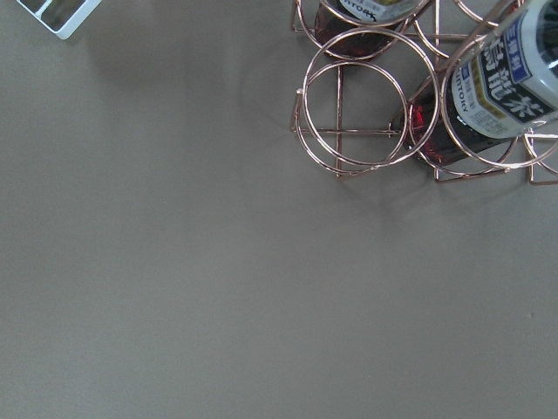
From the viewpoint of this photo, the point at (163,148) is 35.8 cm away.
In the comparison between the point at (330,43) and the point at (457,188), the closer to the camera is the point at (330,43).
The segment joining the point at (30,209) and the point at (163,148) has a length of 12.8 cm.
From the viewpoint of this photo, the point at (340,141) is 36.2 cm away.
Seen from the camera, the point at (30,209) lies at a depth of 35.4 cm.
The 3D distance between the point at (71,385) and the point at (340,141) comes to 32.0 cm.
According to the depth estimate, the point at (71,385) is 35.4 cm from the camera.
